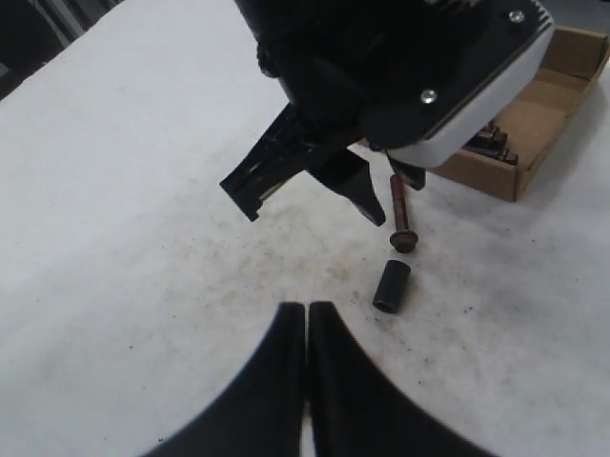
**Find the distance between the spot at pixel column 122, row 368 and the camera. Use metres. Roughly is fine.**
About 0.36 m.

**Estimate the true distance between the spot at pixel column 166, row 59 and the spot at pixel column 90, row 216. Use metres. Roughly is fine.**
0.25 m

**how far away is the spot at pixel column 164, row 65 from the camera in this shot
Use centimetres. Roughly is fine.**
Somewhere near 61 cm.

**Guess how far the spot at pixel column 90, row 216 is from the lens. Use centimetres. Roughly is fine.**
Roughly 47 cm from the viewpoint.

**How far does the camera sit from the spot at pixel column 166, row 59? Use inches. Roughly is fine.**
Depth: 24 in.

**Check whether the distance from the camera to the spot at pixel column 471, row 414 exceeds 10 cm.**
yep

